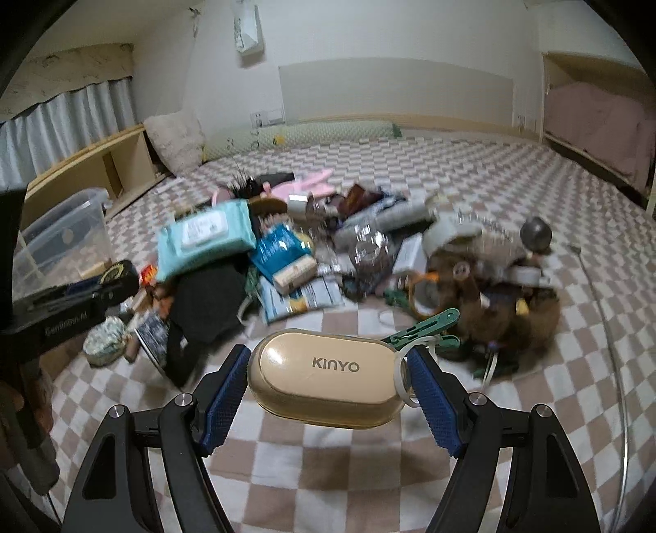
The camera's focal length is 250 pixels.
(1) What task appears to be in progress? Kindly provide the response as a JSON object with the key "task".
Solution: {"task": "picking up items from a cluttered pile on a bed with a gripper"}
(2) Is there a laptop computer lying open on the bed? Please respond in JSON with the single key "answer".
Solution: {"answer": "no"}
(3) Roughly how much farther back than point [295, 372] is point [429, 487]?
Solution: 34 millimetres.
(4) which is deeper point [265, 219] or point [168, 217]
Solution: Point [168, 217].
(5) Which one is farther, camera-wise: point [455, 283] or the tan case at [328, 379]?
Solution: Point [455, 283].
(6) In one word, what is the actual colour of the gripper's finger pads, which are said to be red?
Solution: Blue
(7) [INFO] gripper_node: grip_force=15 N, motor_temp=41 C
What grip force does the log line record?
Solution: 15 N
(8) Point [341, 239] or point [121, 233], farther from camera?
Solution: Point [121, 233].
